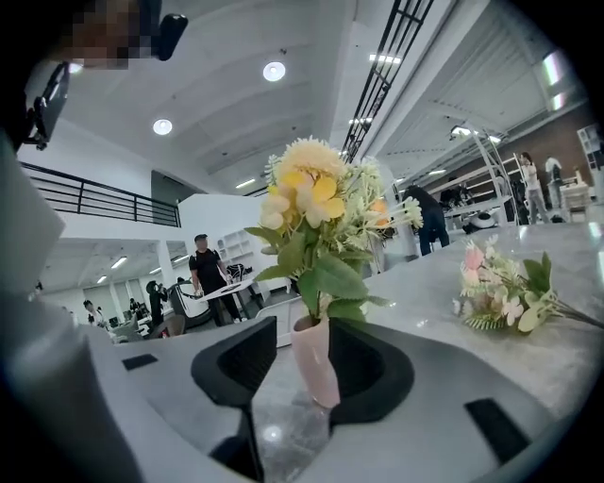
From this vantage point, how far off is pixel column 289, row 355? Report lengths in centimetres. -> 24.7 centimetres.
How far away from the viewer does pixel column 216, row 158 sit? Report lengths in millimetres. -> 4320 millimetres.
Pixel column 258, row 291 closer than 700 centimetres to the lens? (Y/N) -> Y.
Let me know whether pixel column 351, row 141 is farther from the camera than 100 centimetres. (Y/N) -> Y.
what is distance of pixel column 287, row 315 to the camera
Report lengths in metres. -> 0.413 metres.
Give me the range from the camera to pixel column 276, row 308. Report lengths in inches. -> 19.3 inches.
